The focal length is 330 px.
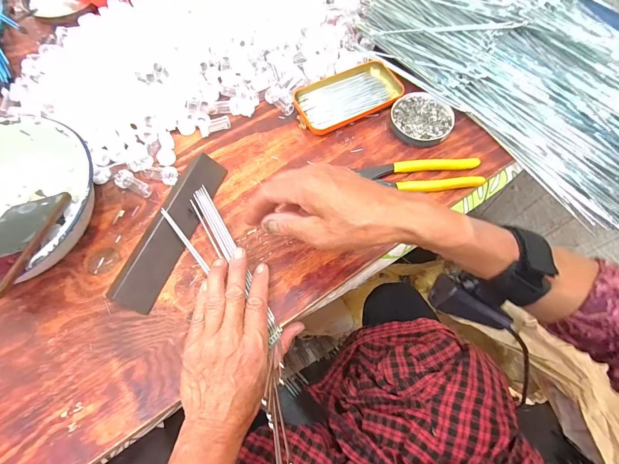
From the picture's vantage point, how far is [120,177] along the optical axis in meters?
0.41

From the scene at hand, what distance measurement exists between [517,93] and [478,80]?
5.2cm

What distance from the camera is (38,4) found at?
57.3 cm

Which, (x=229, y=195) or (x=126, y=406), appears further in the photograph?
(x=229, y=195)

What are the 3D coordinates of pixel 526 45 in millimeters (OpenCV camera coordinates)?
(285, -245, 439)

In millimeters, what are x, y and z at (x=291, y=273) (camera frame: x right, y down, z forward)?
(-21, 46, 373)

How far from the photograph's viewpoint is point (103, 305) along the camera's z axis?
365 mm

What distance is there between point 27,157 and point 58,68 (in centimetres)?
17.8

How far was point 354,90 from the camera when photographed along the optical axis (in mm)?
475

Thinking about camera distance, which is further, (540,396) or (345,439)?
(540,396)

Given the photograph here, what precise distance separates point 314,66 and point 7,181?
1.421 feet

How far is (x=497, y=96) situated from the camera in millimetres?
446

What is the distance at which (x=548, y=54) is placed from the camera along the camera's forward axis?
432 mm

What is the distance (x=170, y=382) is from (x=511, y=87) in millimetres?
542

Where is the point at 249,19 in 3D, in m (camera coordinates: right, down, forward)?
(-0.094, -0.336, 0.527)

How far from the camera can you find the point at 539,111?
0.43m

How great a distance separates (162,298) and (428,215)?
0.29 meters

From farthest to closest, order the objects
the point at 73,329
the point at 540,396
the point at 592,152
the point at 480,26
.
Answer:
the point at 540,396
the point at 480,26
the point at 592,152
the point at 73,329

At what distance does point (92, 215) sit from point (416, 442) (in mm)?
491

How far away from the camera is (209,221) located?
0.39 meters

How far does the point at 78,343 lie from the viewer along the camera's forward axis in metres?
0.35

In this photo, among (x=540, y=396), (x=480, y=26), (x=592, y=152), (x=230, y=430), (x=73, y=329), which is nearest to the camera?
(x=230, y=430)

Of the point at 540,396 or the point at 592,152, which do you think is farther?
the point at 540,396
